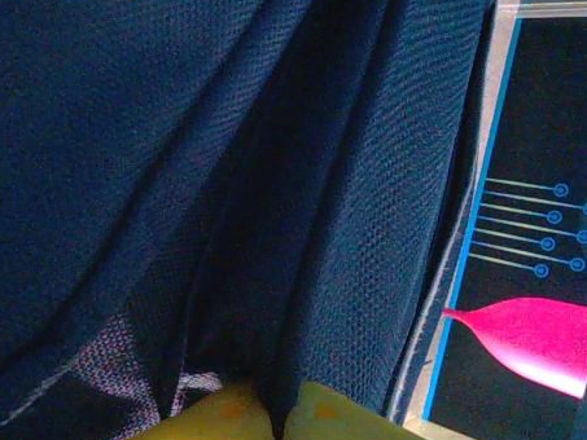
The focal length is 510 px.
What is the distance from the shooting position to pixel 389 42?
9.9 cm

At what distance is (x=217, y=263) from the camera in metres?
0.10

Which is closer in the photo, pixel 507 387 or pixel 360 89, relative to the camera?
pixel 360 89

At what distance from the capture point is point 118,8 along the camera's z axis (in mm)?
72

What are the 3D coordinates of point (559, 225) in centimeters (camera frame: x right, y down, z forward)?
(35.5, 0.8, 68.6)

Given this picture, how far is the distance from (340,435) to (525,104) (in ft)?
2.43

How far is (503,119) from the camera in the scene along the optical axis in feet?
2.39

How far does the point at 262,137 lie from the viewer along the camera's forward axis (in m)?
0.10

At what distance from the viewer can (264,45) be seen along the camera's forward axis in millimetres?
95

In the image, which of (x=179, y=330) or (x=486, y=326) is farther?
(x=486, y=326)

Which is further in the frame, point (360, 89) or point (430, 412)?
point (430, 412)

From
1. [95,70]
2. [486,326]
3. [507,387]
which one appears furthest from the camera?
[507,387]

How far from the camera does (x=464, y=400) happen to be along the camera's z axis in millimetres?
731

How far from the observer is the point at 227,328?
95mm

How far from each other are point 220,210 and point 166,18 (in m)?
0.04

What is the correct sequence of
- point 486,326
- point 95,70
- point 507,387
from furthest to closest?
1. point 507,387
2. point 486,326
3. point 95,70

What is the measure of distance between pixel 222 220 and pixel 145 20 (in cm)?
4.1

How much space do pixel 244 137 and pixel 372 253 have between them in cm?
3.5

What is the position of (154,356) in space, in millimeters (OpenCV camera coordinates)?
(-27, 26, 96)

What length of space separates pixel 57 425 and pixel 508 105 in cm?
75.4

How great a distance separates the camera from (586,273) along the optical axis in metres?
0.67

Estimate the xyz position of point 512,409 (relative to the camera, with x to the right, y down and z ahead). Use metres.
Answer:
(0.302, 0.262, 0.699)

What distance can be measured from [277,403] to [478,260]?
709 mm
